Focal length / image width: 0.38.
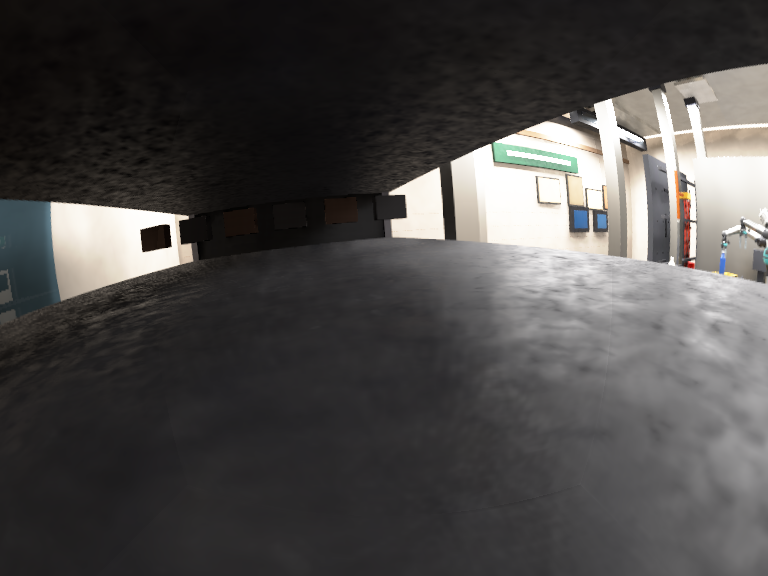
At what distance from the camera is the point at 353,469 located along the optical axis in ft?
0.302

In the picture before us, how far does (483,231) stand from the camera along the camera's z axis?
281.0cm

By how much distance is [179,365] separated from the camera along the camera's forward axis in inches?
7.10

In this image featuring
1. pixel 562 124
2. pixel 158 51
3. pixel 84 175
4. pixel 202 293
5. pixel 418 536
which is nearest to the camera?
pixel 418 536

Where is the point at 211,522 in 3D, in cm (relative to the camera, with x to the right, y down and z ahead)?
(-5.6, 7.7, 6.1)

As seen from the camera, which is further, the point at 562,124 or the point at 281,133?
the point at 562,124

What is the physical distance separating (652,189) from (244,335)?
4.968 m

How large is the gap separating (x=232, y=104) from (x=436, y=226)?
12.031 ft

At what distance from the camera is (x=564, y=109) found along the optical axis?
23.33 inches

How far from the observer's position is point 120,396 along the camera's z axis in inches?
5.01

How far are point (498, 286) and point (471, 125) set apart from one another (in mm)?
701

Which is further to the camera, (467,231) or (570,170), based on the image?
(570,170)

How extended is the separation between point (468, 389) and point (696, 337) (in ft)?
0.662

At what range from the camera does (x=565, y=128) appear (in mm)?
4258

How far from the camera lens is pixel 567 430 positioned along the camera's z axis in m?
0.094

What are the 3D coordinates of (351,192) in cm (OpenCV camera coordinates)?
(-27.0, -79.5, 232.1)

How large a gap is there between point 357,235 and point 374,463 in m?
2.520

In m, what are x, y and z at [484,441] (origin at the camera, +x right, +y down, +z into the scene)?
(0.040, 0.061, 0.100)

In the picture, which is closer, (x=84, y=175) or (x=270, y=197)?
(x=84, y=175)

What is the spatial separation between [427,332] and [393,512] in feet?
0.531

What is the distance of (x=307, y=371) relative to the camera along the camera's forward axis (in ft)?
0.570

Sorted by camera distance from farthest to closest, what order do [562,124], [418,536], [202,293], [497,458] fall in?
[562,124]
[202,293]
[497,458]
[418,536]

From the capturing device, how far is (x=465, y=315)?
0.259m
